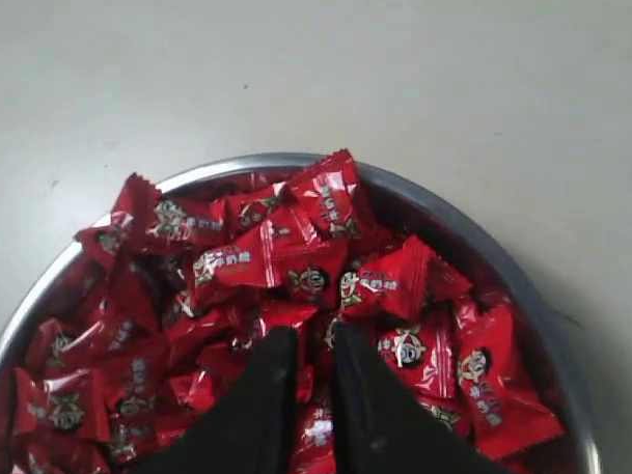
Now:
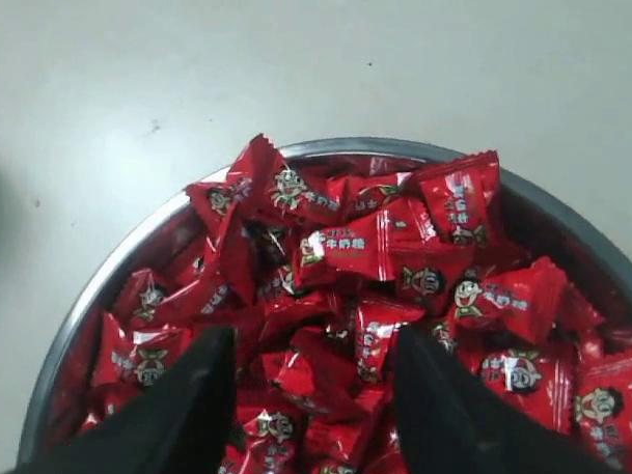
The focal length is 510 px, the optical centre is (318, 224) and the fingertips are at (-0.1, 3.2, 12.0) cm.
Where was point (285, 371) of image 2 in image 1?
[195, 390]
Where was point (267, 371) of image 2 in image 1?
[178, 394]
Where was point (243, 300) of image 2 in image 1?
[148, 330]
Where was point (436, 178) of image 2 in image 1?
[305, 183]
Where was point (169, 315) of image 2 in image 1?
[78, 359]
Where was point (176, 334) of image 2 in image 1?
[87, 375]
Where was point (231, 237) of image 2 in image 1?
[121, 273]
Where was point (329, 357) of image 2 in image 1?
[236, 368]
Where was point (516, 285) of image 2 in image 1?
[387, 268]
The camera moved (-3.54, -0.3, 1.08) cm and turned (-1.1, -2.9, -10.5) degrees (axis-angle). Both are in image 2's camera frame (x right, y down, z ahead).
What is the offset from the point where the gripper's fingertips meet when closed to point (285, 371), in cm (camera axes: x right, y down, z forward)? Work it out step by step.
Same point in image 1: (195, 390)
Lens distortion: small
With the camera's turn undone = (195, 390) rotated by (1.1, 2.9, 10.5) degrees = (196, 355)
Disparity in x = 196 - 285 = -89 px
Pixels from centre = 196 - 318 = -122 px
Depth = (focal length * move right - pixels from centre * move ahead) / disparity = (510 * (-3.54) - (-122) * 1.08) / (-89) = (-1805.4 - (-131.76)) / (-89) = -1673.64 / (-89) = 18.8 cm
Right of the camera = (x - centre x) * depth / focal length = (285 - 318) * 18.8 / 510 = -1.2 cm
Down from the camera = (y - centre y) * depth / focal length = (371 - 224) * 18.8 / 510 = 5.4 cm
Offset = (right, down, depth) - fingertips = (-1.2, 5.4, 18.8) - (-0.1, 3.2, 12.0) = (-1.1, 2.2, 6.8) cm
Between the fingers? no
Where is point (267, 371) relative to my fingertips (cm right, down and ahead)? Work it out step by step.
Same point in image 1: (178, 394)
Lens distortion: small
With the camera's turn undone = (178, 394) rotated by (1.1, 2.9, 10.5) degrees = (179, 356)
Disparity in x = 179 - 267 = -88 px
Pixels from centre = 179 - 318 = -139 px
Depth = (focal length * move right - pixels from centre * move ahead) / disparity = (510 * (-3.54) - (-139) * 1.08) / (-88) = (-1805.4 - (-150.12)) / (-88) = -1655.28 / (-88) = 18.8 cm
Right of the camera = (x - centre x) * depth / focal length = (267 - 318) * 18.8 / 510 = -1.9 cm
Down from the camera = (y - centre y) * depth / focal length = (371 - 224) * 18.8 / 510 = 5.4 cm
Offset = (right, down, depth) - fingertips = (-1.9, 5.4, 18.8) - (-0.1, 3.2, 12.0) = (-1.8, 2.2, 6.8) cm
Between the fingers? no
